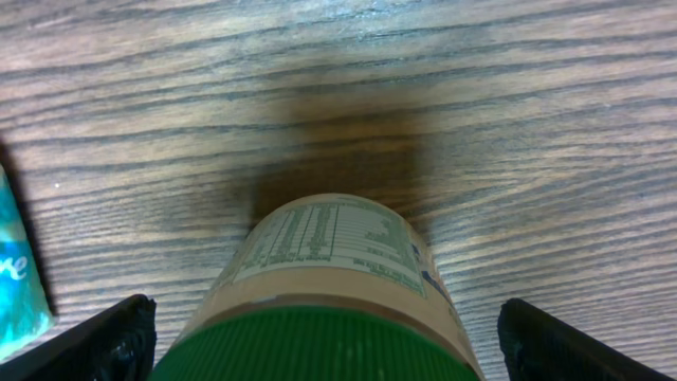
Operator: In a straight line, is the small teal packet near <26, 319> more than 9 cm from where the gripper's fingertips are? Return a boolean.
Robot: True
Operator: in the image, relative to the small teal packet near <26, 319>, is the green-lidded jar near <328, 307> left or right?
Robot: right
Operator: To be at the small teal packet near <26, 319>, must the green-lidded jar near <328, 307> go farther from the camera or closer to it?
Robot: farther
